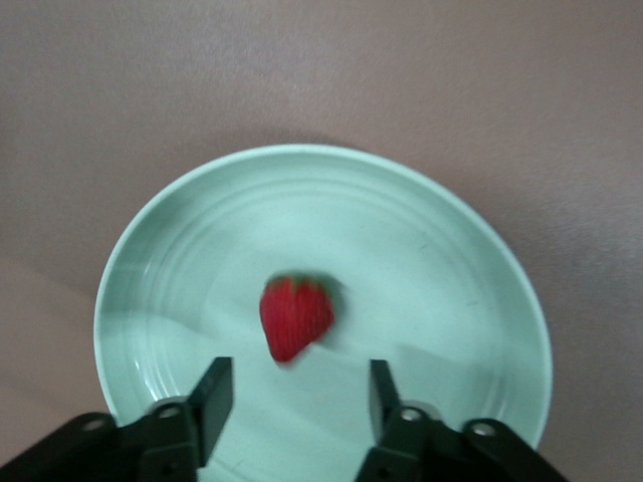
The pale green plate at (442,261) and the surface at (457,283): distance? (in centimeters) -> 1.2 centimeters
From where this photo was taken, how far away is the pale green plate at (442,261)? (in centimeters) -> 16.6 centimeters
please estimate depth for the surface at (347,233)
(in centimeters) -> 17.2 centimeters
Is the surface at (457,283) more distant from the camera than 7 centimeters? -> yes
